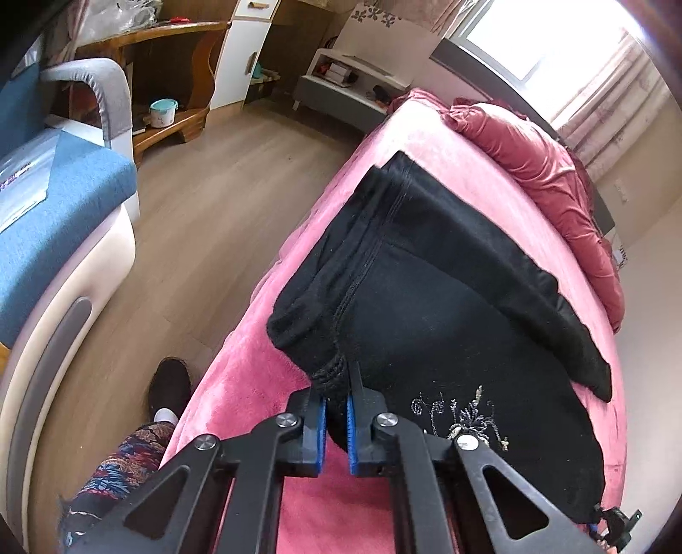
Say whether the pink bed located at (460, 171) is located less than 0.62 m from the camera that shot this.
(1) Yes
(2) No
1
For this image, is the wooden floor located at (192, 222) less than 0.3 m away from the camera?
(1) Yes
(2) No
2
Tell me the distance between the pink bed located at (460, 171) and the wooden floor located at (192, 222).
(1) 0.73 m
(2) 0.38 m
1
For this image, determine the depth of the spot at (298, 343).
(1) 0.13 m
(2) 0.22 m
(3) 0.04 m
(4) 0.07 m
1
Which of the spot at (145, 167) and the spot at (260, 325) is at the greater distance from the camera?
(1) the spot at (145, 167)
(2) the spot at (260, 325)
1
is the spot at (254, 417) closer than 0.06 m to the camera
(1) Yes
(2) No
2
